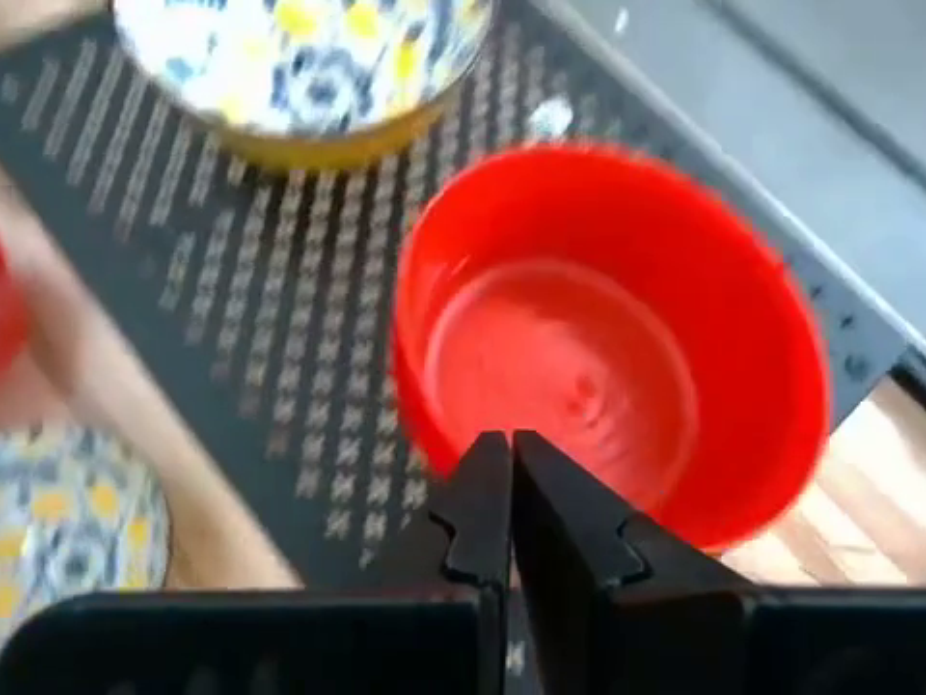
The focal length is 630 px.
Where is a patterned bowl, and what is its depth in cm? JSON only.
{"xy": [29, 528], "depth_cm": 31.3}
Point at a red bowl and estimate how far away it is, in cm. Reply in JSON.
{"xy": [604, 327], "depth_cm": 20.8}
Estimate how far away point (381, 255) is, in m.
0.237
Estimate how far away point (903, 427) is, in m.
0.394
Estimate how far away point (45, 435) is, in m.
0.293
